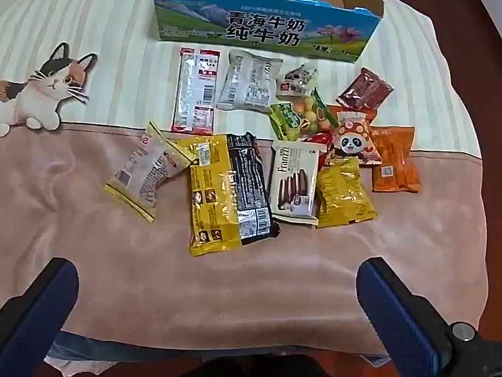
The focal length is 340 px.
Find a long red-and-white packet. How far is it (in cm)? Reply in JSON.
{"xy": [196, 91], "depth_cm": 50.4}
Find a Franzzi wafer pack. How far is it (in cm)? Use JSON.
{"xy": [294, 183], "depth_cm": 47.4}
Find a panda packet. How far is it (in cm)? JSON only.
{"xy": [352, 138], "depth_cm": 48.9}
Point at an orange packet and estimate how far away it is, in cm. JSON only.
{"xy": [396, 161], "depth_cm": 48.4}
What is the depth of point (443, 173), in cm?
47.9
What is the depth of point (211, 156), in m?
0.475
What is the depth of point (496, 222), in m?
1.152
